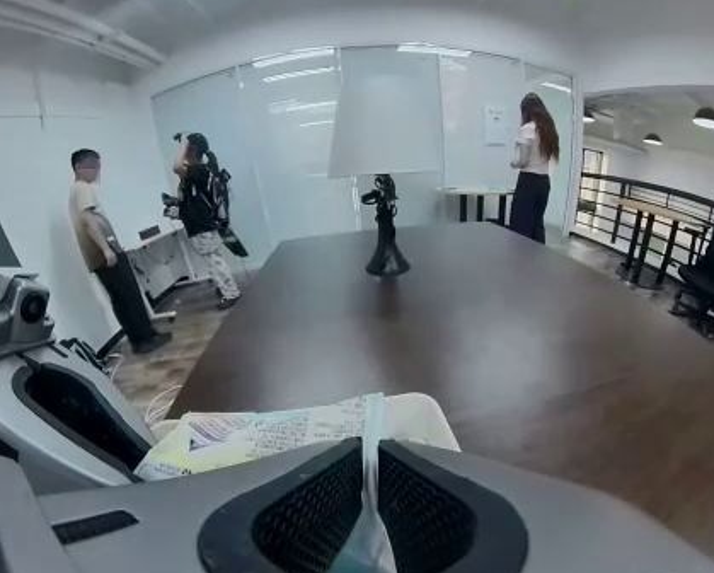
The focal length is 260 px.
Is it the case that point [428, 178] is closer to the camera than point [379, 220]? Return a boolean.
false

Next, the distance between point [295, 81] and point [292, 123]. (Unit: m) Leave out the unit.
0.45

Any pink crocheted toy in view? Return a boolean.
false

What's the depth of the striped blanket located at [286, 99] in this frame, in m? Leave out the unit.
not found

